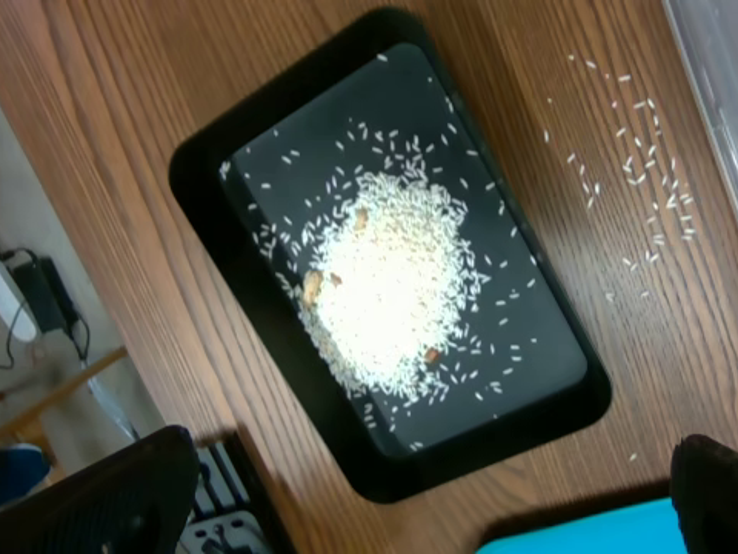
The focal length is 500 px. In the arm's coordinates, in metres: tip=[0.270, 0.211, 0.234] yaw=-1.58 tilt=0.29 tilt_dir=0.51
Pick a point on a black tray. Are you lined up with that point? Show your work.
Black tray: pixel (351, 86)
Where the gripper would land: (489, 257)
Gap right in the image ≈ -0.092 m
Gap up in the image ≈ 0.107 m
Image right, in the arm's axes = (cos(yaw), sin(yaw)) = (cos(-1.58), sin(-1.58)) = (-0.009, -1.000)
Image up, in the arm's axes = (-sin(yaw), cos(yaw)) = (1.000, -0.009)
Move = gap right * image right + gap up * image up = -0.092 * (-0.009, -1.000) + 0.107 * (1.000, -0.009) = (0.108, 0.091) m
Target = tip + move = (0.270, 0.211) + (0.108, 0.091) = (0.378, 0.302) m
Distance to move = sqrt(0.108^2 + 0.091^2) = 0.141 m
Lined up (within 0.02 m)? 0.141 >= 0.02, so no
